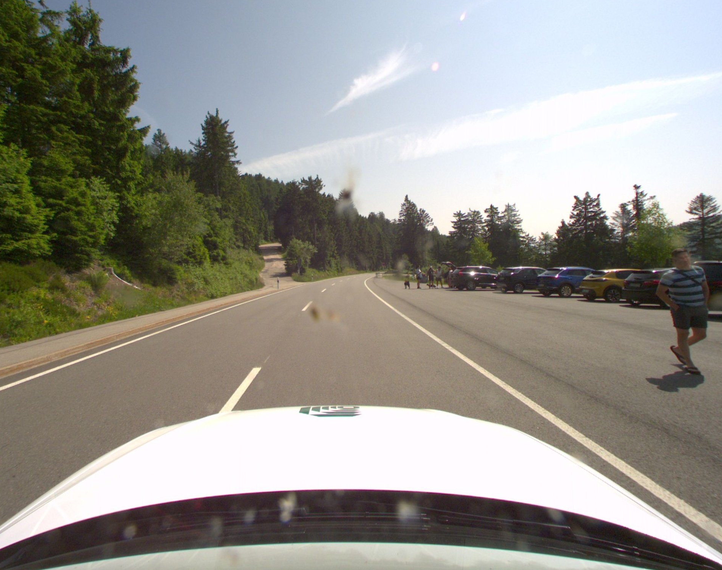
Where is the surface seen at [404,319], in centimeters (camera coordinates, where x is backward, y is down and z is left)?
(-1098, 98, -120)

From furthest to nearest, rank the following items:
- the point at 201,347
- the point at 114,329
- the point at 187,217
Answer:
the point at 187,217, the point at 114,329, the point at 201,347

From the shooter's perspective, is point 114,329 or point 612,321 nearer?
point 114,329

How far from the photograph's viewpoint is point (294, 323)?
406 inches

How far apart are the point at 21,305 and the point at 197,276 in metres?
12.2

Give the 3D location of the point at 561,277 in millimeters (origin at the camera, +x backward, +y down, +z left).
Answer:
(-19611, -385, -9920)

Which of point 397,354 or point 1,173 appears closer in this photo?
point 397,354

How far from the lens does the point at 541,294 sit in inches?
839

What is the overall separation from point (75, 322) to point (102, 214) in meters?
7.46

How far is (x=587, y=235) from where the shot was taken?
275ft

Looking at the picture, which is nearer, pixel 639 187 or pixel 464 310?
pixel 464 310

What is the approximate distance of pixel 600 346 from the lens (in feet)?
24.1

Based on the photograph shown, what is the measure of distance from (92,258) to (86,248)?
475 mm

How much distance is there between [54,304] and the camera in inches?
399

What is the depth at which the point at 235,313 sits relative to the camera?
43.3 feet

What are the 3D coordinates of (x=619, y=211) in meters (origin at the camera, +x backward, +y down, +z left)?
(-82.41, -15.35, -53.53)

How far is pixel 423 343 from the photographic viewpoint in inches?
297

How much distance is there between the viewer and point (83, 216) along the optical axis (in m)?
13.4

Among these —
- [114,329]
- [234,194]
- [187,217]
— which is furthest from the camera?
[234,194]

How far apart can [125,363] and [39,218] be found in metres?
9.40

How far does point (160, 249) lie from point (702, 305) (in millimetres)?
20387

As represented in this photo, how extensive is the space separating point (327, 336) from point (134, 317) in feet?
29.0

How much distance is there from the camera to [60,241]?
12.4m
